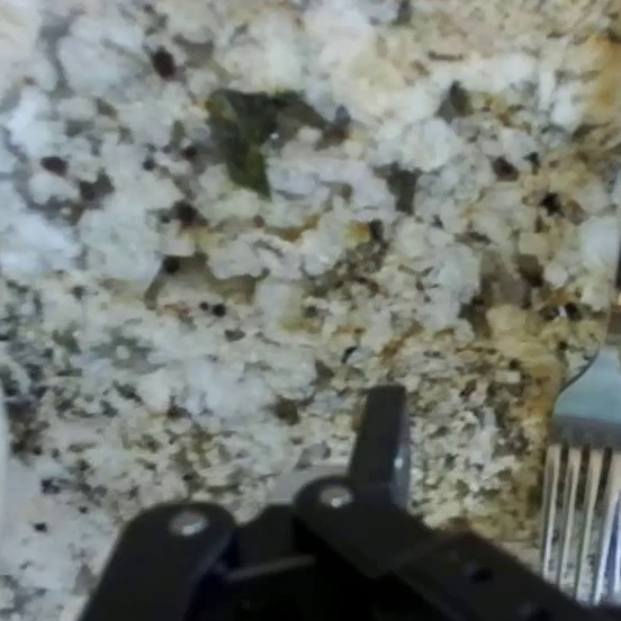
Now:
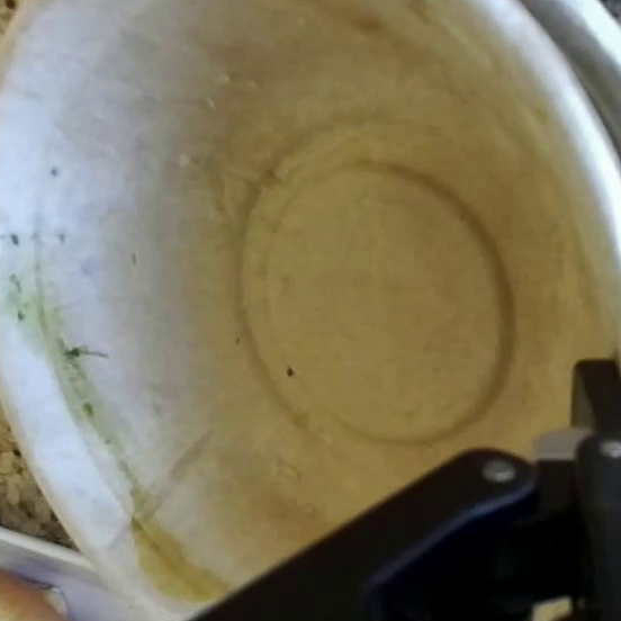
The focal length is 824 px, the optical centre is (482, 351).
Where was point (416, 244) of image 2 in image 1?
out of view
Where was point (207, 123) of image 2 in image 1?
out of view
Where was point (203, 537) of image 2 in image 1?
out of view
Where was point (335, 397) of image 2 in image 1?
out of view
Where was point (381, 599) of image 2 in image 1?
on the gripper
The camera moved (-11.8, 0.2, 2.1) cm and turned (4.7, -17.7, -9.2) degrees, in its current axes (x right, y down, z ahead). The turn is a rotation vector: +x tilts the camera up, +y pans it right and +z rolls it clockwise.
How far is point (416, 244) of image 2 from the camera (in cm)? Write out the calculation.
In image 1: out of view, so can't triangulate
Depth by eye ≈ 22.9 cm
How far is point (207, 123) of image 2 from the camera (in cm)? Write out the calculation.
In image 1: out of view, so can't triangulate
Depth by eye ≈ 22.0 cm
